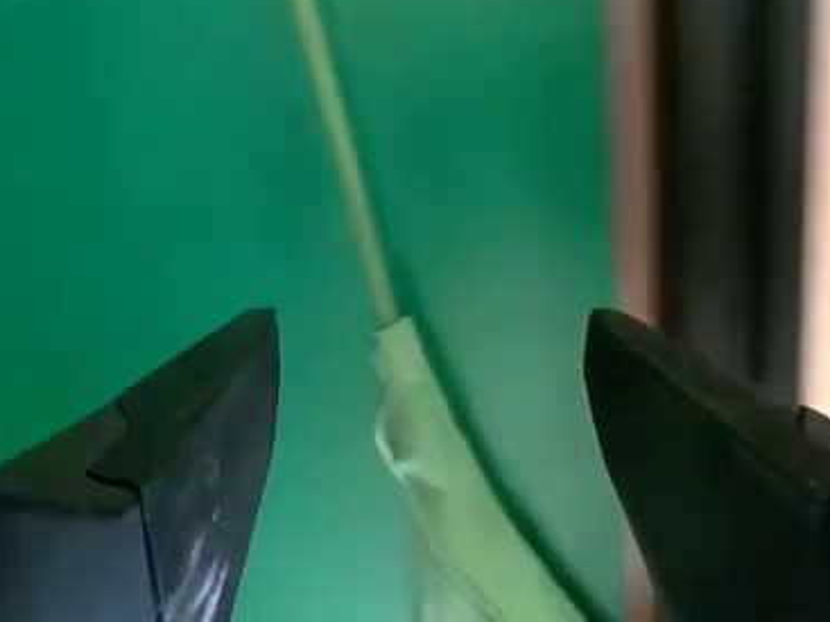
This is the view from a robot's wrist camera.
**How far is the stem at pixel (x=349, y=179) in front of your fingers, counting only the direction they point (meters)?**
Around 0.036m.

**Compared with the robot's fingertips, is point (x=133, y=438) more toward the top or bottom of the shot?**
Bottom.

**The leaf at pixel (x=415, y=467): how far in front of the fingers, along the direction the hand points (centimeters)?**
Around 2.5cm.

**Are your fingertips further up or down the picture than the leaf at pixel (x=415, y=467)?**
Up.

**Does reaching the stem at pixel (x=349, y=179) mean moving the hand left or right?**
Left.

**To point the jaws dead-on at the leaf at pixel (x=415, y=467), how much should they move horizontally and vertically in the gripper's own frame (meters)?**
0.001m left, 0.042m down.

